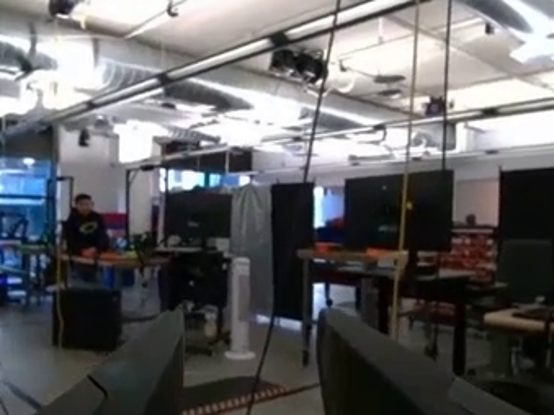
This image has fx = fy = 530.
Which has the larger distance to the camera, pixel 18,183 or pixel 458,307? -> pixel 18,183
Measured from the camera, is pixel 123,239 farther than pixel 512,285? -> yes
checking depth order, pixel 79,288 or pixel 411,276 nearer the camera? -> pixel 411,276
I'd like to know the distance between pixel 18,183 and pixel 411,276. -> about 13.7 ft
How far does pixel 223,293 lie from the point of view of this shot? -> about 16.0 ft
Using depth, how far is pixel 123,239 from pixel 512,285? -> about 11.6 ft
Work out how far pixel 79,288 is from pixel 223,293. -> about 4.3 ft
